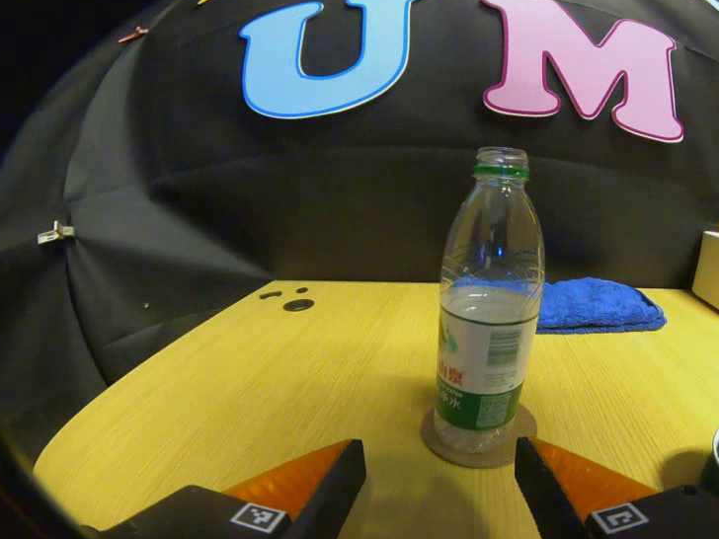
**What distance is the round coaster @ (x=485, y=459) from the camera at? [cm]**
17.0 centimetres.

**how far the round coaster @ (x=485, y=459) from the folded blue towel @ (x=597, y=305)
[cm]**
30.7 centimetres.

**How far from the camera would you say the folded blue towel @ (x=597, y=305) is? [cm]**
33.7 centimetres.

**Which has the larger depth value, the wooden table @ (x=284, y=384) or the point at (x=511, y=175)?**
The wooden table @ (x=284, y=384).

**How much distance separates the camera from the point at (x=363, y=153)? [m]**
0.471 metres.

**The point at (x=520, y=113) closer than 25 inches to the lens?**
Yes.

